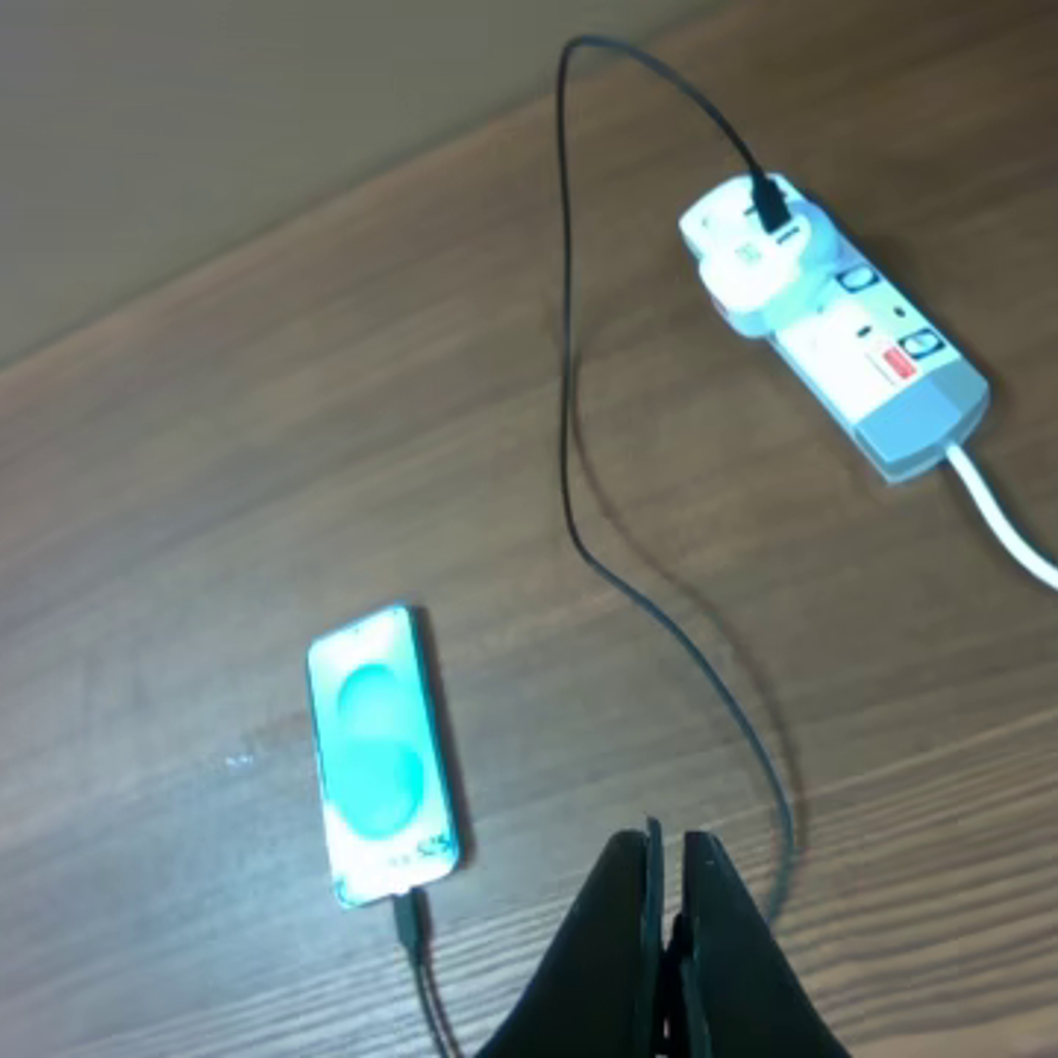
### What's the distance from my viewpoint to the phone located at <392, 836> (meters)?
0.474

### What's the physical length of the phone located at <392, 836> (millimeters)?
147

